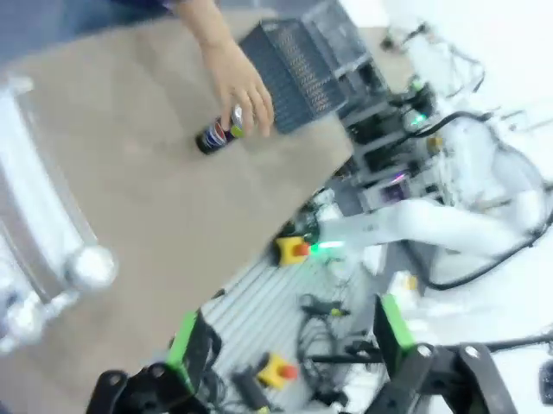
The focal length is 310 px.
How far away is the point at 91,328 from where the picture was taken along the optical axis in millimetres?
405

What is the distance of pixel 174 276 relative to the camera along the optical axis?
536mm

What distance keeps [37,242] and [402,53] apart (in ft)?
11.220

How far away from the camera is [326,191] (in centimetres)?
110.0

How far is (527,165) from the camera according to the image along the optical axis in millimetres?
636

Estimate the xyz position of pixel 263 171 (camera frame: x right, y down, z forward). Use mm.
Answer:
(-48, -127, 757)

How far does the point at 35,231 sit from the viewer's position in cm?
36.8

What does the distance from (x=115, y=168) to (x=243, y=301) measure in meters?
0.473

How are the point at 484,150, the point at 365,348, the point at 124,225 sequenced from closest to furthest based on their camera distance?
1. the point at 124,225
2. the point at 484,150
3. the point at 365,348

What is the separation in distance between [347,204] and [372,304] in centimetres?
162.4

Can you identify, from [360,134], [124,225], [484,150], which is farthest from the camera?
[360,134]

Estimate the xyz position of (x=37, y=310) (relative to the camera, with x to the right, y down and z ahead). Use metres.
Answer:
(-0.266, 0.096, 0.256)

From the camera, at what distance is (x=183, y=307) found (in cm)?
53.4

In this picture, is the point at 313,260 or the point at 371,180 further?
the point at 371,180

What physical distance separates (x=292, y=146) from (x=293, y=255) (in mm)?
313

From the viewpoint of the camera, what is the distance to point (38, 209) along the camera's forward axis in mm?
376

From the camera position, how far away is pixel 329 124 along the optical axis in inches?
40.67

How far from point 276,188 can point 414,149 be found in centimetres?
233.1

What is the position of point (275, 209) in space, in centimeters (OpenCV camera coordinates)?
(-1.8, -3.4, 76.1)

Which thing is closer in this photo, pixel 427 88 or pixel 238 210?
pixel 238 210

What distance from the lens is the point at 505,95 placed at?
9.907 ft

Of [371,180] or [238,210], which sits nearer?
[238,210]

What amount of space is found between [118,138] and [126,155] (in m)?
0.037
